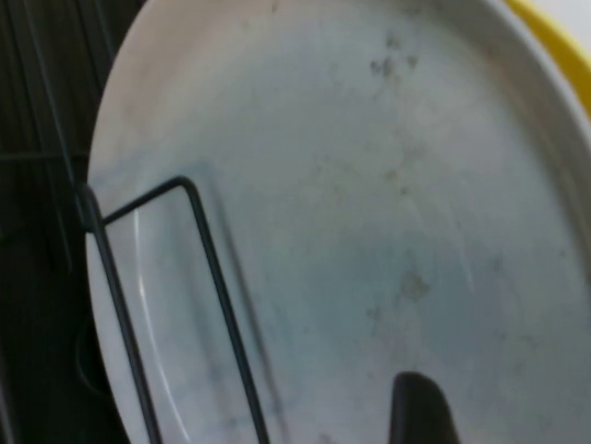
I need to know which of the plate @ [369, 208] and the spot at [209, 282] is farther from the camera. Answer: The spot at [209, 282] is farther.
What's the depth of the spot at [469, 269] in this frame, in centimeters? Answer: Depth: 14.3 centimeters.
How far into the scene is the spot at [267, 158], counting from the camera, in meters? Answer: Around 0.184 meters.
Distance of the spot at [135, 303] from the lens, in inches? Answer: Estimated at 8.9 inches.
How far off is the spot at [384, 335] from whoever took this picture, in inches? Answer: About 6.4 inches from the camera.
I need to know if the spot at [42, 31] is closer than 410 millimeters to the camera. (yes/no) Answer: Yes.
